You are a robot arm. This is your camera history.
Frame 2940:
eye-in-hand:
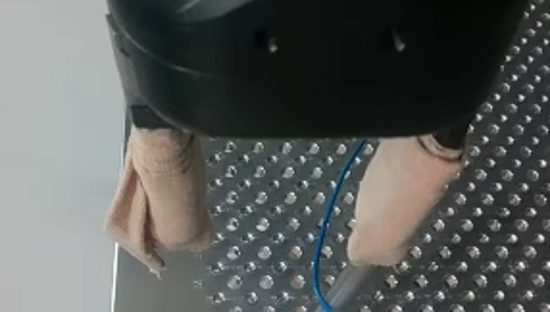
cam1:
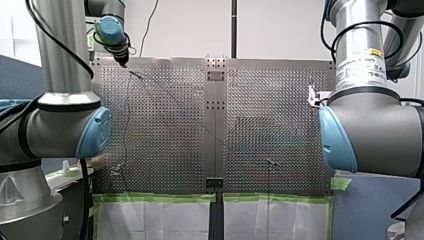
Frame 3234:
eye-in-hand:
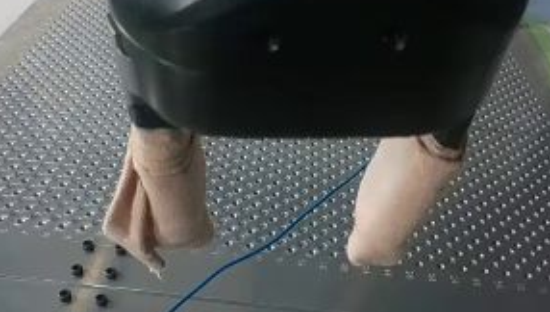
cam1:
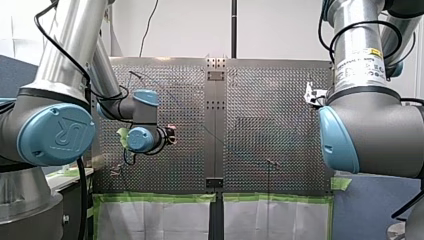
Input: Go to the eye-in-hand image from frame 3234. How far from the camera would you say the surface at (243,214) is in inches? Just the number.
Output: 23.2
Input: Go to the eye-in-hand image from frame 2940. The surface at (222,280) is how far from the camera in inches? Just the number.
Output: 14.0
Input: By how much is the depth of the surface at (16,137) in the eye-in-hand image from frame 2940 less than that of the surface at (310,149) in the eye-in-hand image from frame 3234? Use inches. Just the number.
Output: 11.5
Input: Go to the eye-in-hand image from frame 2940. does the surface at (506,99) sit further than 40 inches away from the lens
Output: no
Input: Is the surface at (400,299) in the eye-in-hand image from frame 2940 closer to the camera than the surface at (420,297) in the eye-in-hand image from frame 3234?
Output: yes
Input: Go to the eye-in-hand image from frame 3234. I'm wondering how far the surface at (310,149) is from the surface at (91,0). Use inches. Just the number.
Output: 20.3
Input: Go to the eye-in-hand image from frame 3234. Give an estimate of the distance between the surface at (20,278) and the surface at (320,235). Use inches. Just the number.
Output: 11.0
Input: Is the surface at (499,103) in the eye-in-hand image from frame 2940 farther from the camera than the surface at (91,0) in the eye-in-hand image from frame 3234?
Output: no
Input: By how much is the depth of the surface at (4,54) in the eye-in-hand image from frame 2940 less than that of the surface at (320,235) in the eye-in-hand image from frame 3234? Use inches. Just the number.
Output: 5.4
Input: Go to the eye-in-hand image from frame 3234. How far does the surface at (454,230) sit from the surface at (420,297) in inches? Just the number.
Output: 4.2
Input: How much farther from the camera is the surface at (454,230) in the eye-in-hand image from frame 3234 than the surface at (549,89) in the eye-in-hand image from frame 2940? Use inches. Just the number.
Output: 4.4
